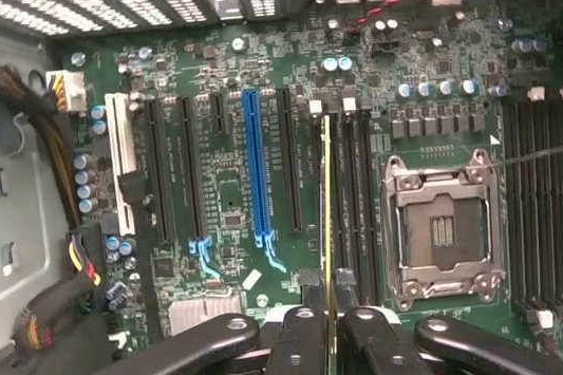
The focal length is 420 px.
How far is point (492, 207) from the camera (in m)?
0.274
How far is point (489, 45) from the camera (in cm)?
26.9
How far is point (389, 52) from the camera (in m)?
0.266
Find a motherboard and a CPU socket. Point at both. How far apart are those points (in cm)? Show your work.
Motherboard: at (444, 99), depth ≈ 26.9 cm
CPU socket: at (439, 212), depth ≈ 27.1 cm
Gap across the image ≈ 7.4 cm
Depth gap = 27.1 - 26.9 = 0.2 cm
Total distance = √(gap across the image² + depth gap²) = √(7.4² + 0.2²) = 7.4 cm
